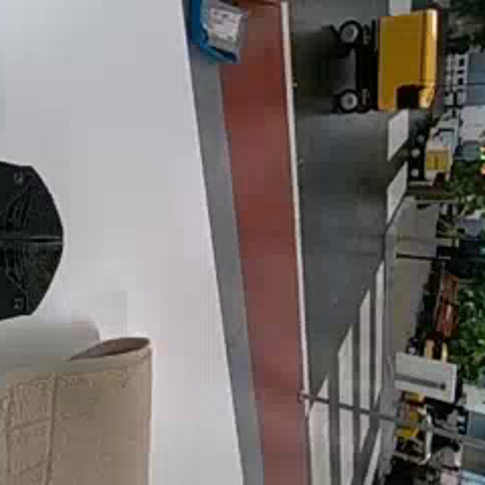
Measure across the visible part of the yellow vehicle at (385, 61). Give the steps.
True size: about 64.5 cm
Edges: (356, 61), (437, 61)
Apparent size = 437 - 356 = 81 px
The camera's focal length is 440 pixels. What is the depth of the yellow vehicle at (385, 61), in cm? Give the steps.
Distance = focal length * true size / apparent size = 440 * 64.5 / 81 = 350.4 cm
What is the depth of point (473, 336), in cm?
1010.5
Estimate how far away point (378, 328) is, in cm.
615.3
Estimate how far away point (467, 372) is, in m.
9.453
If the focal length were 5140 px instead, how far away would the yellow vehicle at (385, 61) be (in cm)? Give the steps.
Distance = focal length * true size / apparent size = 5140 * 64.5 / 81 = 4093.0 cm
